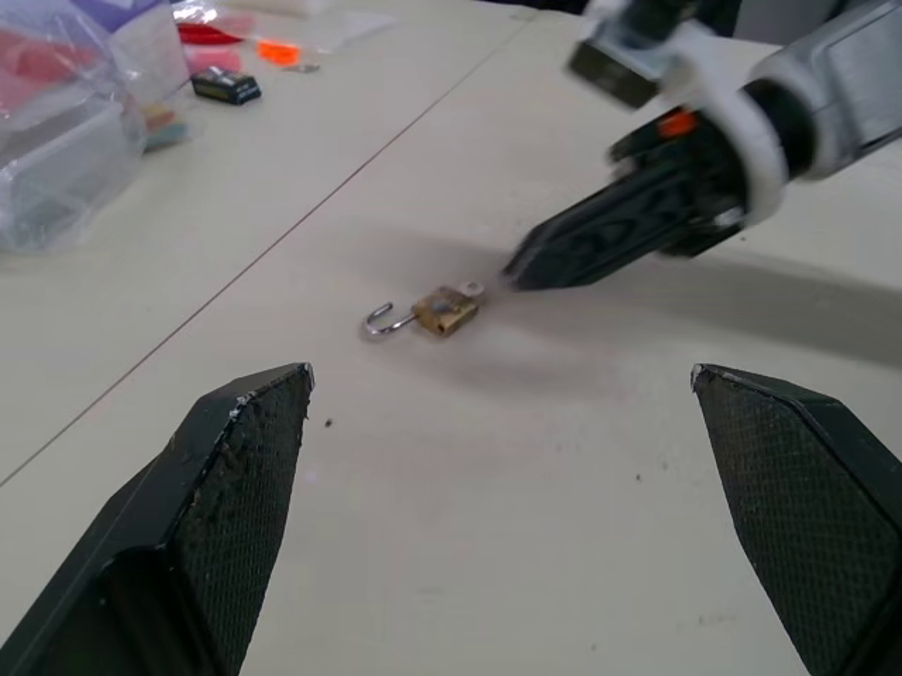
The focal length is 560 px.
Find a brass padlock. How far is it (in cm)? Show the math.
Location: (443, 310)
Edges: (369, 334), (482, 299)
Size in the image = √((482 − 369)² + (334 − 299)²) = 118 px
True size ≈ 5.7 cm
Distance = focal length × true size / size in the image = 560 × 5.7 / 118 = 27.1 cm
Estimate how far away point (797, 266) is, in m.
0.294
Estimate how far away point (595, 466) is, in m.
0.204
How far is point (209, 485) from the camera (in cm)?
6.4
